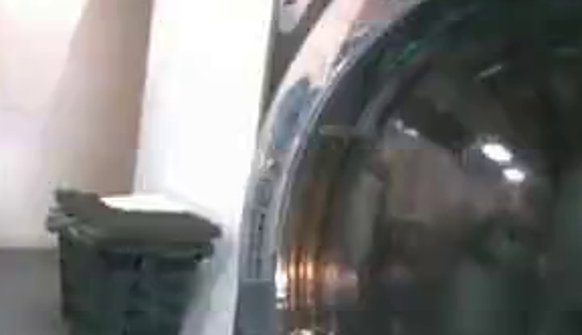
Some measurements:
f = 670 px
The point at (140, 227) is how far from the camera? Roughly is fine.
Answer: 185 cm.
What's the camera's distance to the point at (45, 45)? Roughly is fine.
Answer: 174 cm.
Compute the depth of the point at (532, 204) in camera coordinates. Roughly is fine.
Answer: 48 cm.
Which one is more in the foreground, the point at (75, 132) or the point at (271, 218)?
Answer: The point at (271, 218).
